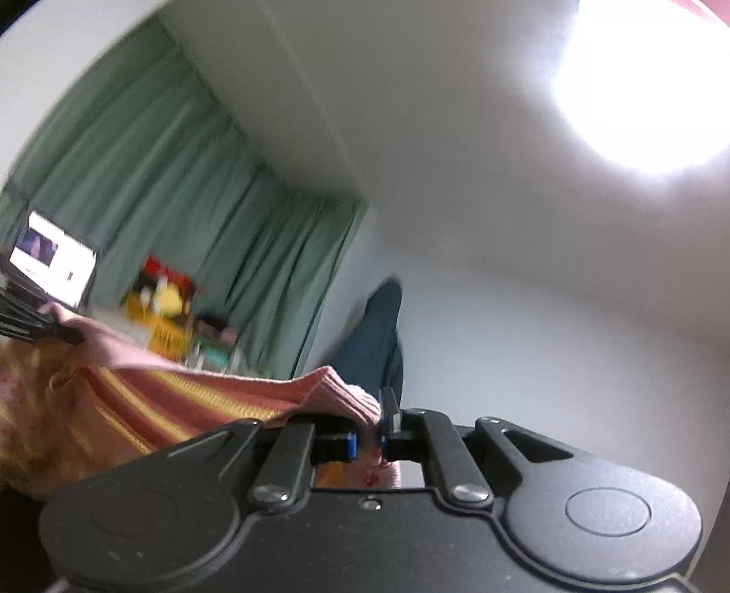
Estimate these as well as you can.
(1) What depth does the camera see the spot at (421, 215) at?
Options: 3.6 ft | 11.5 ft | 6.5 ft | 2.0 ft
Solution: 6.5 ft
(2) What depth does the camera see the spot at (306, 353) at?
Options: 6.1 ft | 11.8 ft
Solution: 6.1 ft
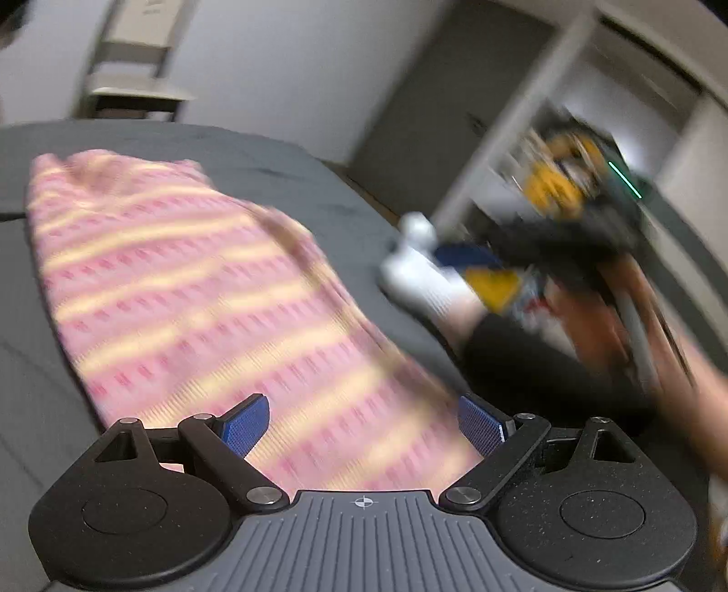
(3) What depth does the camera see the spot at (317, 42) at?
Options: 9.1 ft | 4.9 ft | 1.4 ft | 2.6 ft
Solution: 4.9 ft
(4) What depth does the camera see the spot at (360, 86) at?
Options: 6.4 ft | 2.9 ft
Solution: 6.4 ft
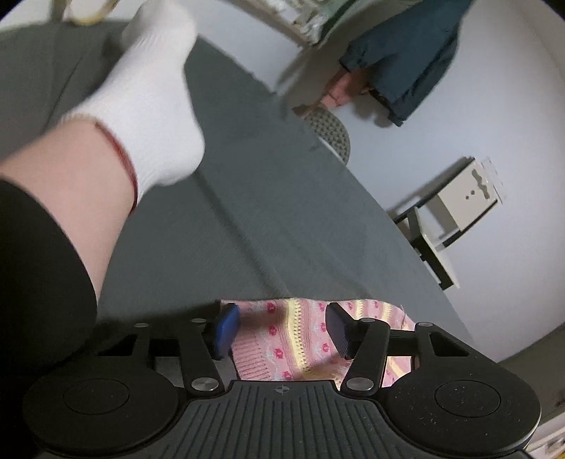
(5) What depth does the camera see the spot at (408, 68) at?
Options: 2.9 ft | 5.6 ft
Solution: 2.9 ft
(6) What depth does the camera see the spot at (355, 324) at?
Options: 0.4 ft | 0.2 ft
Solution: 0.4 ft
